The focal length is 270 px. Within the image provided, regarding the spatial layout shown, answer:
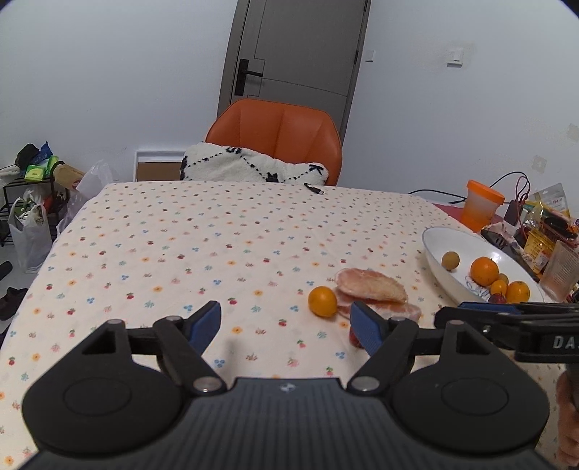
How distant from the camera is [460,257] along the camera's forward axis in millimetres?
350

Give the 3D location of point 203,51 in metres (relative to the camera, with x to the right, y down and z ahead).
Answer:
(-0.494, -1.119, 1.238)

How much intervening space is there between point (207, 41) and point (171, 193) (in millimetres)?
1400

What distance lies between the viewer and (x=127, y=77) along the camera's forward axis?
1153mm

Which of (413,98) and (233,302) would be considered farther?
(413,98)

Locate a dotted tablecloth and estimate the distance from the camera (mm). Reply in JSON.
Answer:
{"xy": [202, 231], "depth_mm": 314}

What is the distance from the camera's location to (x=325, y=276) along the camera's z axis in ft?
0.905

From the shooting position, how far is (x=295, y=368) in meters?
0.174

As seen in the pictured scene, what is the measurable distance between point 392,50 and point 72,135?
6.652 feet

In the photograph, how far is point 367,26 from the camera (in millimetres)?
1384

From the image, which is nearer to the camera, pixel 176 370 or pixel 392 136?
pixel 176 370

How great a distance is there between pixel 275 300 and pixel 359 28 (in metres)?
2.005

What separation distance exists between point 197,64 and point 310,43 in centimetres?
72.5

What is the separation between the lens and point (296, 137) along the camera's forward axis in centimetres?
92.2

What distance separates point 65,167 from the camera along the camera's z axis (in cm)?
111.1

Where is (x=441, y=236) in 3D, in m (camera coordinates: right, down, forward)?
(0.228, -0.007, 0.354)

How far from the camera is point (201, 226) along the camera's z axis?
32.3cm

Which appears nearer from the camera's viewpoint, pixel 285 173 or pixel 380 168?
pixel 285 173
